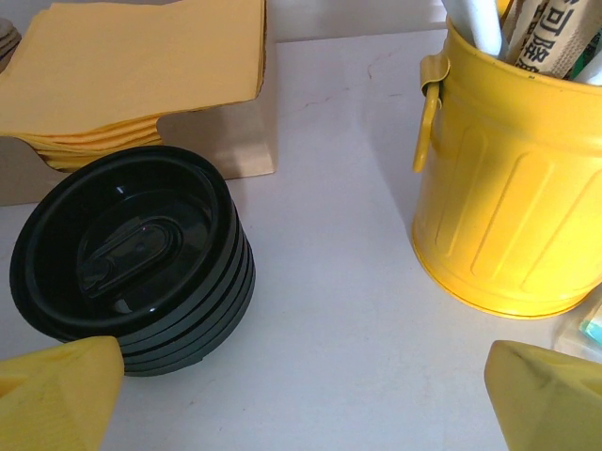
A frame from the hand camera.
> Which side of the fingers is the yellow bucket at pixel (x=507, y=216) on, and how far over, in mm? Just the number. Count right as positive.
+72
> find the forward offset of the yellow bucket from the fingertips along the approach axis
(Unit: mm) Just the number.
50
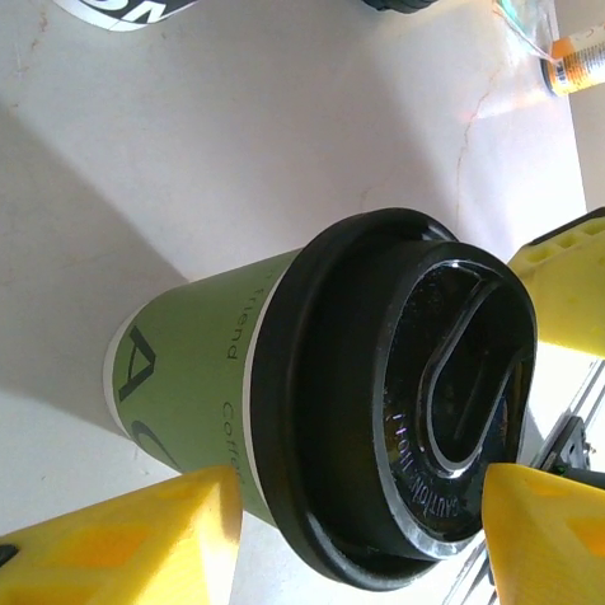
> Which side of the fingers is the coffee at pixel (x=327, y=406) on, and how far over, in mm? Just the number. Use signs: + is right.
-6
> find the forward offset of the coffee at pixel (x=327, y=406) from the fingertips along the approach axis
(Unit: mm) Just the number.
6
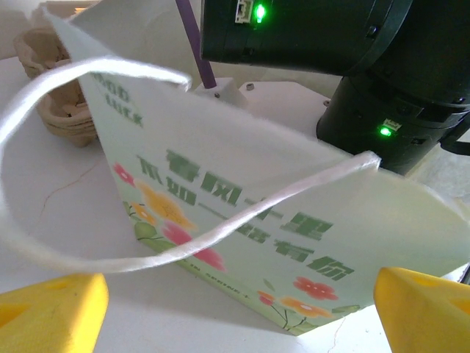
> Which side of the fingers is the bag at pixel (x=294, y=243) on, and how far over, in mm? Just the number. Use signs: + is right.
+30
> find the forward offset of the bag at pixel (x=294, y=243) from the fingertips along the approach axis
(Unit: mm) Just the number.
56
